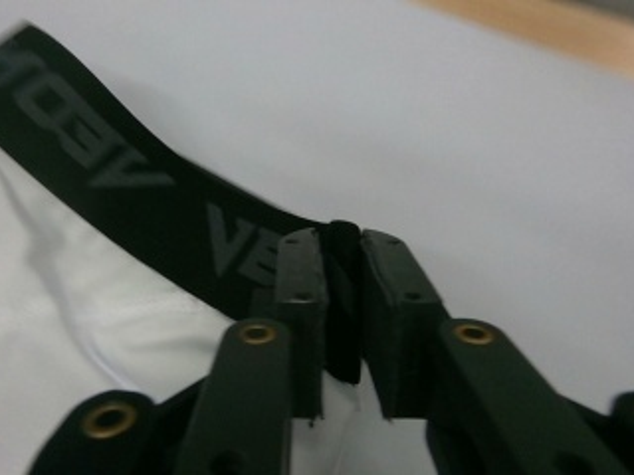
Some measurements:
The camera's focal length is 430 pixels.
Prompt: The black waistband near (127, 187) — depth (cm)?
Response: That's 13.4 cm.

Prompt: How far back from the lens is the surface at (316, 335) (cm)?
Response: 7.6 cm, roughly.

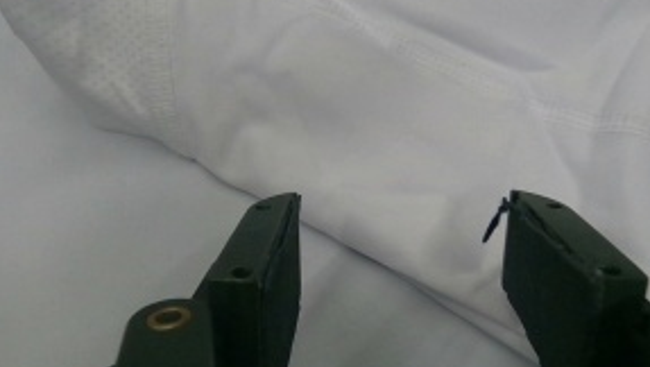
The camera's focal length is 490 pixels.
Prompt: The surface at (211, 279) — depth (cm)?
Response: That's 7.0 cm.

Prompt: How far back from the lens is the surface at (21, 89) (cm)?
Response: 16.7 cm, roughly.

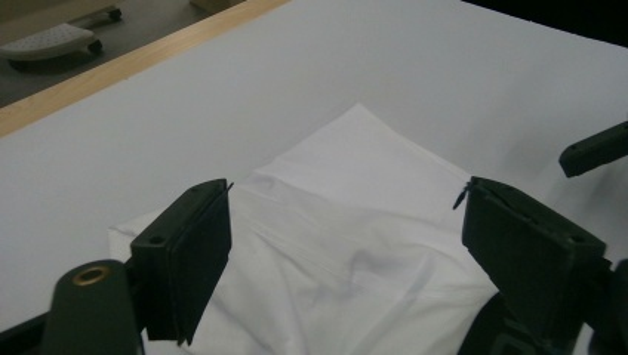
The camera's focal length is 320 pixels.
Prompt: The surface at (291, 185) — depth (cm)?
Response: That's 25.5 cm.

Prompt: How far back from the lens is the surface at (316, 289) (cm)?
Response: 20.3 cm, roughly.

